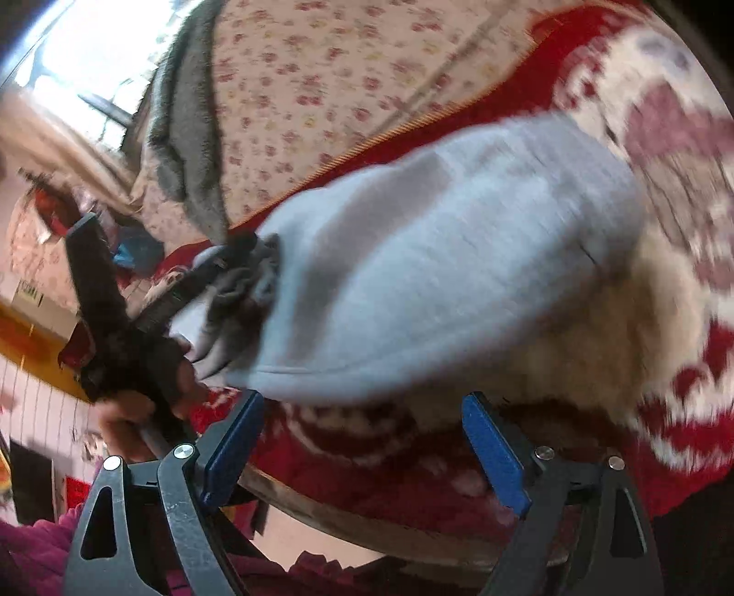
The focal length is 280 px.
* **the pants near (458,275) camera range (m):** 0.12
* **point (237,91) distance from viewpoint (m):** 0.42
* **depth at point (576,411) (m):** 0.11
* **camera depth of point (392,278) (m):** 0.15
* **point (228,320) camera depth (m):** 0.26
